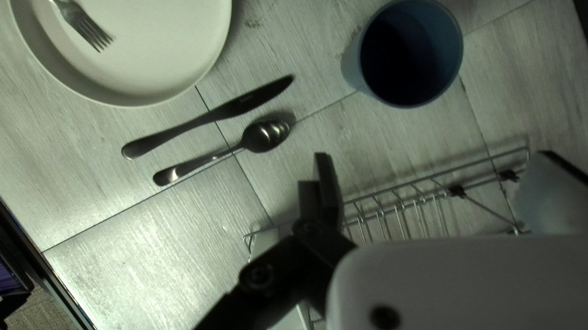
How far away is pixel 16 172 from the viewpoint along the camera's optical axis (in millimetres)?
437

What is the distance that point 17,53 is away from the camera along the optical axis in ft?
1.332

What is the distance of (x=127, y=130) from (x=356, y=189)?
313 mm

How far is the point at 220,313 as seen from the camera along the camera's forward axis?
0.092m

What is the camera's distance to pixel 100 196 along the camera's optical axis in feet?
1.466

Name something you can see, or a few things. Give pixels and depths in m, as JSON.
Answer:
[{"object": "faint marking", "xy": [246, 98], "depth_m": 0.422}]

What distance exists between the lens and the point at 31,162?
0.435 m

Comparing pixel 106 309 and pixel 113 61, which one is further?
pixel 106 309

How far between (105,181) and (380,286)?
1.496 feet

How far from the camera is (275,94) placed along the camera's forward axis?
1.380 feet

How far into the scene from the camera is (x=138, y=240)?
0.461 metres

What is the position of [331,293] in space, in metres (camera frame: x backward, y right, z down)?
(-0.079, 0.010, 0.031)

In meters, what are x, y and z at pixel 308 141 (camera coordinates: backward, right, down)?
(-0.437, 0.024, -0.029)

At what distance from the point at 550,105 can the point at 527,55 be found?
0.247 ft

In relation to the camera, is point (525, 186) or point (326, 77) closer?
point (525, 186)

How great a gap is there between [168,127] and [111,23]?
0.139 metres

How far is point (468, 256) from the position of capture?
3.10 inches

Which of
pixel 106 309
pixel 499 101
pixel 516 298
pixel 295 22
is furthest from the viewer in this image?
pixel 106 309
